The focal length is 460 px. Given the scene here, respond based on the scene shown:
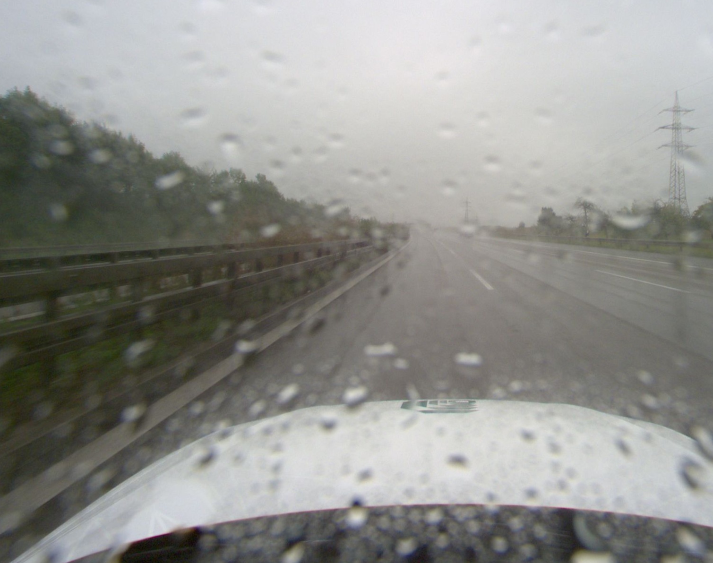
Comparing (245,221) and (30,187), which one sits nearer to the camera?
(245,221)

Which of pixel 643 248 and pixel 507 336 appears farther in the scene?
pixel 643 248

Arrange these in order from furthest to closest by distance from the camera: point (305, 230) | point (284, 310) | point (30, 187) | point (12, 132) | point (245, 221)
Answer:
point (30, 187) → point (12, 132) → point (305, 230) → point (245, 221) → point (284, 310)

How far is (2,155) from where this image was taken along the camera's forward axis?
118 ft

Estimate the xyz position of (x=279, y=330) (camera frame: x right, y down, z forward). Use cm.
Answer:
(-112, 71, 756)

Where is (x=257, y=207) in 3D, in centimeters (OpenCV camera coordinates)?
(-244, -195, 1232)

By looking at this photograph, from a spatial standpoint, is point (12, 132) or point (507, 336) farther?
point (12, 132)

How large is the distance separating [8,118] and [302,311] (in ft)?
124

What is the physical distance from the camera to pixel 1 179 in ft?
117

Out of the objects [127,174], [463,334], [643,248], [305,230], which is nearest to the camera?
[463,334]

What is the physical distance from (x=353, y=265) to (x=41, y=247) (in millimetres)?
26816

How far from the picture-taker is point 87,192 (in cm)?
4433

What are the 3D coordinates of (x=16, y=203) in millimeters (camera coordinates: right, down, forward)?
(-22695, -5575, 35374)

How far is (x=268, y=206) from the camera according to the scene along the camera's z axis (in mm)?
13225

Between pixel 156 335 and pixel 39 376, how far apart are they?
1718mm

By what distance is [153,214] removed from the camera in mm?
50761

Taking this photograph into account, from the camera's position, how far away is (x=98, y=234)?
4053 centimetres

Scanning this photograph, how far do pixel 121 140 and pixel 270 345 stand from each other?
165ft

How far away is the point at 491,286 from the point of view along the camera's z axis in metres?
12.0

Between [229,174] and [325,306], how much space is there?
236ft

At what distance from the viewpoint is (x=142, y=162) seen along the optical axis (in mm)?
50658

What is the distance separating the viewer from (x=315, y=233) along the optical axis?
50.0 feet

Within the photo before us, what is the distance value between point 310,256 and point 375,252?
1059cm
